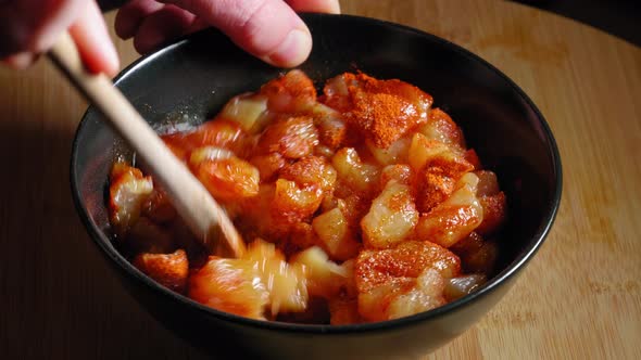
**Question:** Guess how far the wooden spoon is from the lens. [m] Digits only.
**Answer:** 0.403

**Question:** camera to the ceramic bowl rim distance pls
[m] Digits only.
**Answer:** 0.367

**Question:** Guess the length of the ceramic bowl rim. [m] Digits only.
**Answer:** 0.154

